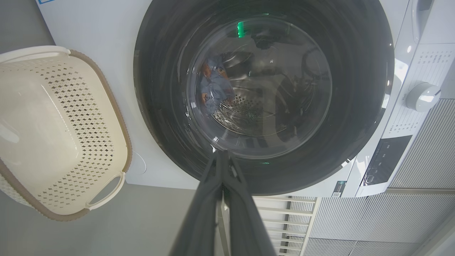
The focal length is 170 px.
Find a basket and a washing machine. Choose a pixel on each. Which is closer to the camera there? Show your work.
Basket: at (65, 144), depth ≈ 40.1 cm
Washing machine: at (288, 82), depth ≈ 35.4 cm
Compare the depths: 35.4 < 40.1
Answer: washing machine
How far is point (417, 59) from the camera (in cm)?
27.0
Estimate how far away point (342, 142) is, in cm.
32.5
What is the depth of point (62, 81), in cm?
35.2
